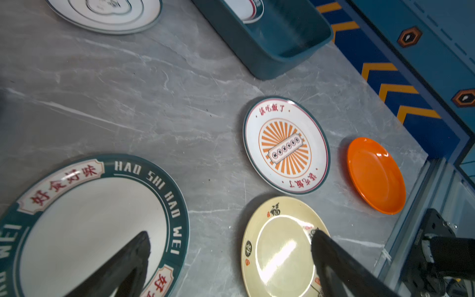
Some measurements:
If the green-rimmed plate at pixel <90, 218> were pushed directly away from the centre of the photo, which way would it move in the image, right or left?
[A] right
[B] left
Answer:
B
Someone sees this photo directly on a screen. Which half, right or left, should they look at to find the part of the green-rimmed plate at pixel <90, 218>?
[A] right
[B] left
Answer:
B
